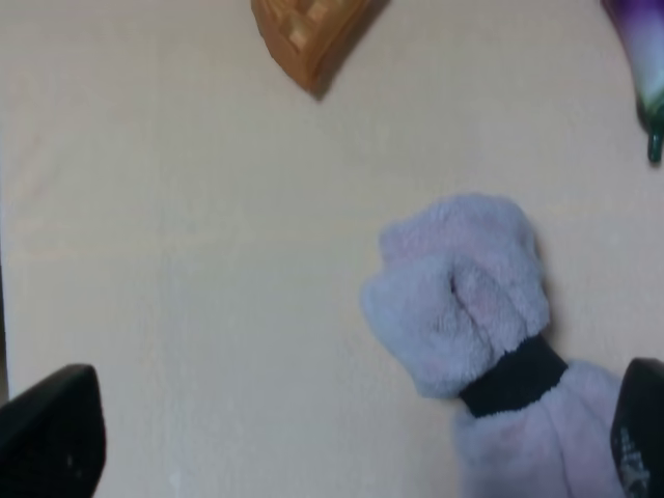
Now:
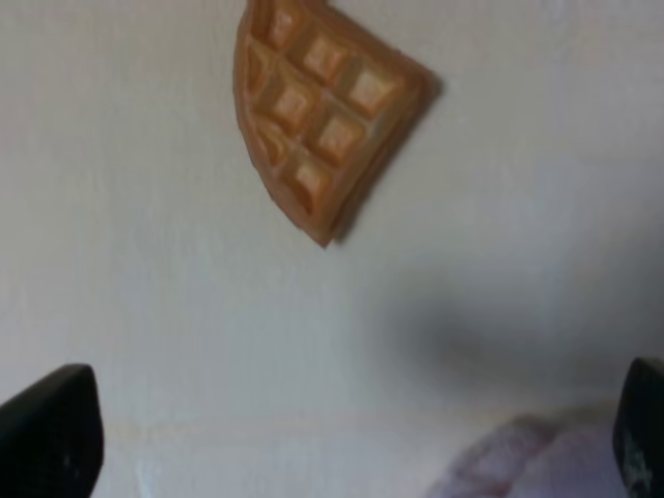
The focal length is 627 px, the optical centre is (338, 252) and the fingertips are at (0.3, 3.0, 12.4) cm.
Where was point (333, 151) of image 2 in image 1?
[315, 16]
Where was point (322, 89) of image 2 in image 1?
out of view
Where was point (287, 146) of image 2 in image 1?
[284, 10]
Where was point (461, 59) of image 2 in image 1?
out of view
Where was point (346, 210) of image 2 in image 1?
[323, 64]
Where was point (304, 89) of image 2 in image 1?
out of view
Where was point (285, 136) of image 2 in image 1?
[283, 4]
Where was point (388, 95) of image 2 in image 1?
out of view
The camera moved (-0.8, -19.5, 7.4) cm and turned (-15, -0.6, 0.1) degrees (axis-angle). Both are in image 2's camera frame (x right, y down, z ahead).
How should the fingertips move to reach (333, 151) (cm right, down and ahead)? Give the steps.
Same point in image 1: (315, 16)
Lens distortion: small
Corrected for the turn = (315, 16) rotated by (15, 0.6, -0.1) degrees = (318, -197)
Parallax in y = -197 - 151 = -348 px
Pixels from centre = -197 - 252 = -449 px
Depth = (focal length * move down - pixels from centre * move ahead) / parallax = (627 * (-19.5) - (-449) * 7.4) / (-348) = (-12226.5 - (-3322.6)) / (-348) = -8903.9 / (-348) = 25.6 cm
Right of the camera = (x - centre x) * depth / focal length = (333 - 338) * 25.6 / 627 = -0.2 cm
Down from the camera = (y - centre y) * depth / focal length = (151 - 252) * 25.6 / 627 = -4.1 cm
From the fingertips = (right, down, depth) - fingertips = (-0.2, -4.1, 25.6) - (0.3, 3.0, 12.4) = (-0.5, -7.1, 13.2) cm
Between the fingers? no
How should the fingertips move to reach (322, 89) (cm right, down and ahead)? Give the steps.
Same point in image 1: out of view, so can't triangulate
Depth ≈ 25.4 cm
Right of the camera = (x - centre x) * depth / focal length = (322 - 338) * 25.4 / 627 = -0.6 cm
Down from the camera = (y - centre y) * depth / focal length = (89 - 252) * 25.4 / 627 = -6.6 cm
From the fingertips = (right, down, depth) - fingertips = (-0.6, -6.6, 25.4) - (0.3, 3.0, 12.4) = (-0.9, -9.6, 13.0) cm
Between the fingers? no
